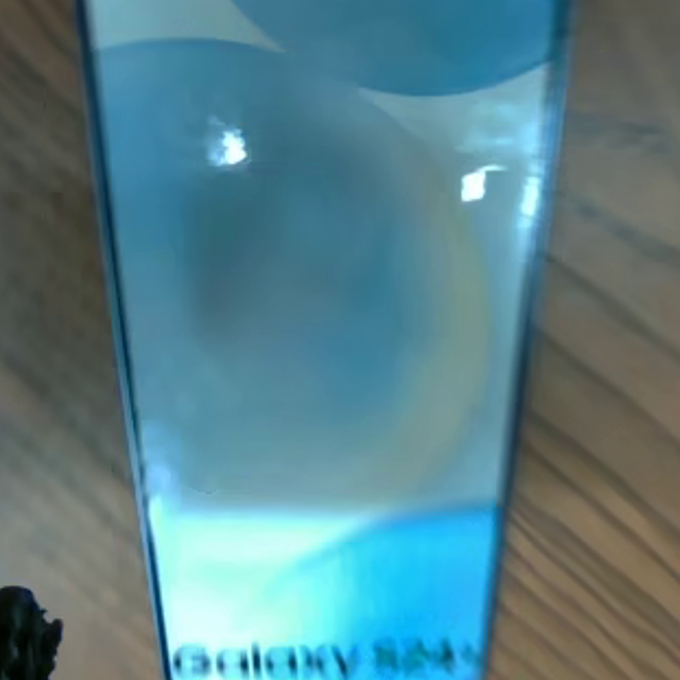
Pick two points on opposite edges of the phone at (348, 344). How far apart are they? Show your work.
True size ≈ 7.5 cm
Opposite edges: (116, 344), (525, 344)
Size in the image = 525 - 116 = 409 px
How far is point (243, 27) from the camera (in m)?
0.10
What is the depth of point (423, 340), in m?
0.13
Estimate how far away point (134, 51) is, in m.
0.11
